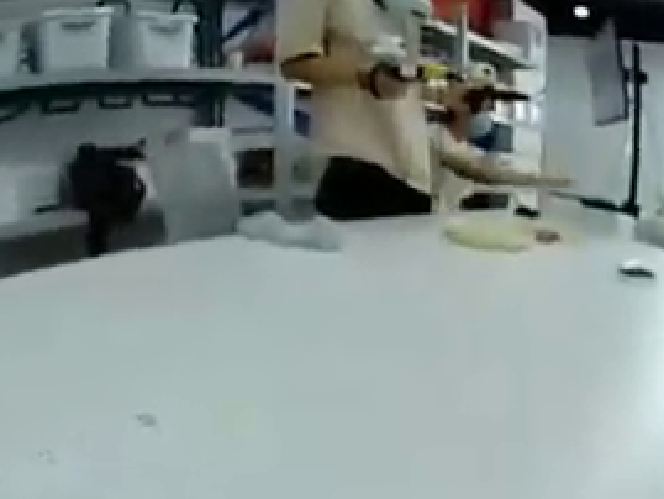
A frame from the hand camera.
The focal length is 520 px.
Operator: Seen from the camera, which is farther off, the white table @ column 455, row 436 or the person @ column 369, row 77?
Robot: The person.
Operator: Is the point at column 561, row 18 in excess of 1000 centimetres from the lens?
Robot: no
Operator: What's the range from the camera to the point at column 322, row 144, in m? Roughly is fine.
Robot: I'd estimate 1.36 metres.
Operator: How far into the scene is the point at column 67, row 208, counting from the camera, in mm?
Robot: The point at column 67, row 208 sits about 1876 millimetres away.
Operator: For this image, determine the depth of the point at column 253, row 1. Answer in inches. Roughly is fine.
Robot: 113 inches, roughly.
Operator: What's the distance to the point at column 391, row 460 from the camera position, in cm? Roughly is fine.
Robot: Looks like 32 centimetres.
